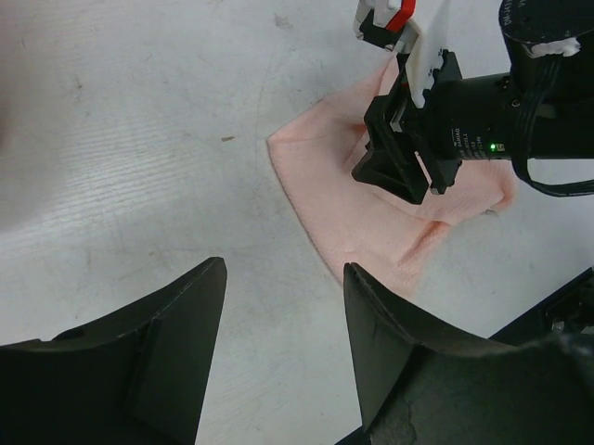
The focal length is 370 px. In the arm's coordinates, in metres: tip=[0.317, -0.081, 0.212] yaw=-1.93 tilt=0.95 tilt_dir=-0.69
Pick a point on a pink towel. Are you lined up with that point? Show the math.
Pink towel: at (355, 222)
Going straight down, the gripper lands at: (200, 243)
Gap right in the image: about 0.167 m
Gap up in the image: about 0.021 m
Image right, in the arm's axes = (cos(yaw), sin(yaw)) = (cos(-1.93), sin(-1.93)) = (-0.352, -0.936)
Image up, in the arm's axes = (-sin(yaw), cos(yaw)) = (0.936, -0.352)
Move = gap right * image right + gap up * image up = 0.167 * (-0.352, -0.936) + 0.021 * (0.936, -0.352) = (-0.039, -0.164) m
New position = tip + move = (0.317, -0.081) + (-0.039, -0.164) = (0.278, -0.245) m
Distance to move = sqrt((-0.039)^2 + (-0.164)^2) = 0.169 m
Lined up (within 0.02 m)? 0.169 >= 0.02, so no
